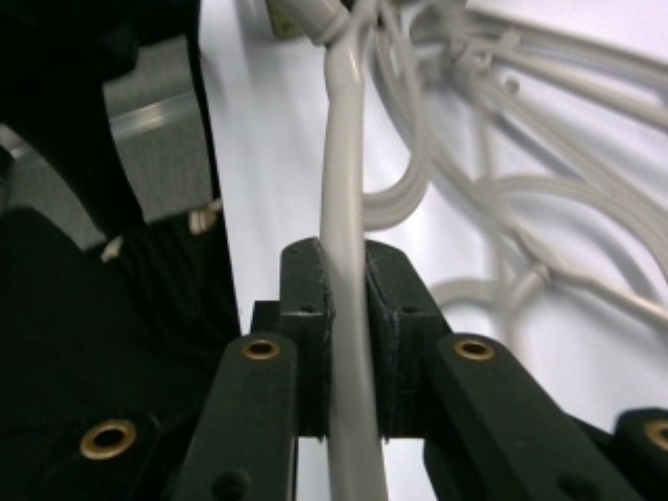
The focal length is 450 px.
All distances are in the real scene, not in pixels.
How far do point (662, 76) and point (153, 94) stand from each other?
146.6 cm

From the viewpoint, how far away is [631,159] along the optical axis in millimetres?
267

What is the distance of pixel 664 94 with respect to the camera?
0.287m

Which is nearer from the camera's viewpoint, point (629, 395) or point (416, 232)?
point (629, 395)

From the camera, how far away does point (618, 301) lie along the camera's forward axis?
0.225 m

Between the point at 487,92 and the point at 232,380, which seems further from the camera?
the point at 487,92

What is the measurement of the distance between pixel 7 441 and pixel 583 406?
0.975 feet

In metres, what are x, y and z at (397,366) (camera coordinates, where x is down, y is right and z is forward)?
(0.020, 0.011, 0.080)

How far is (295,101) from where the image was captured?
0.338 meters

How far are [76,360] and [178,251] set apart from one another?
0.491 feet

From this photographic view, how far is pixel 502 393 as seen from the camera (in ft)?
0.206

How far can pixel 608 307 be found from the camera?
22.5cm

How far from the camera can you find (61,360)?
0.920 feet

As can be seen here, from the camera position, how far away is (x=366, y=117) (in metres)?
0.317

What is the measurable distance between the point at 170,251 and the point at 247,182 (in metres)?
0.154

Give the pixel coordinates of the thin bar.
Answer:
[345, 157]

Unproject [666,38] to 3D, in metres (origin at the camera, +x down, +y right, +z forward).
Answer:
(-0.137, 0.215, 0.310)
